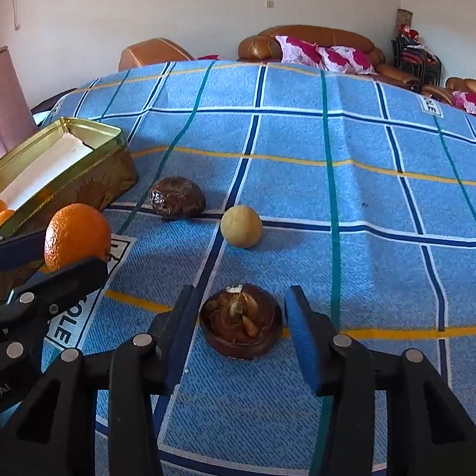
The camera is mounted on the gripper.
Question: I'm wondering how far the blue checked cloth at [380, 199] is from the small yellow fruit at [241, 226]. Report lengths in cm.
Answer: Around 12 centimetres.

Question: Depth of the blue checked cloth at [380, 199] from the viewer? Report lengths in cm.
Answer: I'd estimate 18 centimetres.

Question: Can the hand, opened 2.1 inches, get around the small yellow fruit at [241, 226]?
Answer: Yes

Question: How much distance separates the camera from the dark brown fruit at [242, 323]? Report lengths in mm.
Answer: 104 millimetres, roughly.

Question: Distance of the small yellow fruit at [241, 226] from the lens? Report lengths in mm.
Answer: 151 millimetres from the camera.

